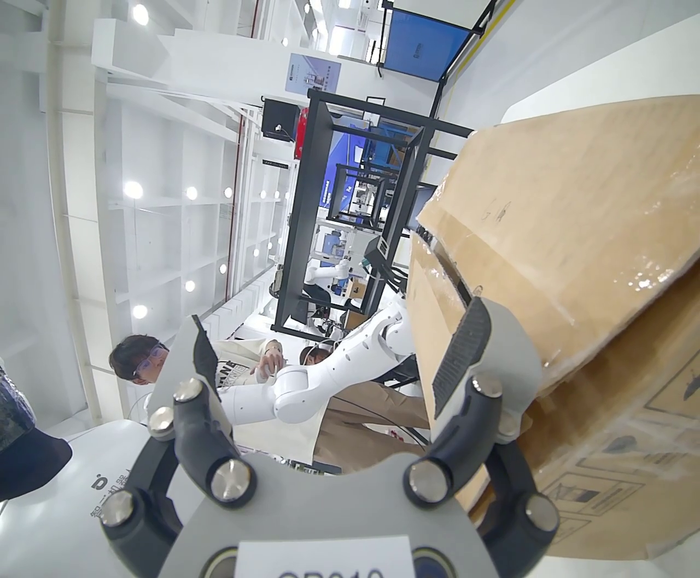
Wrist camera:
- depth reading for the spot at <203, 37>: 3.31 meters
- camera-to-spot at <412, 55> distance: 3.10 meters
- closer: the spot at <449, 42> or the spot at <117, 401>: the spot at <449, 42>
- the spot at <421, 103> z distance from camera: 3.35 meters
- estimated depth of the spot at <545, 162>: 0.15 meters
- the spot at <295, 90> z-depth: 3.37 meters
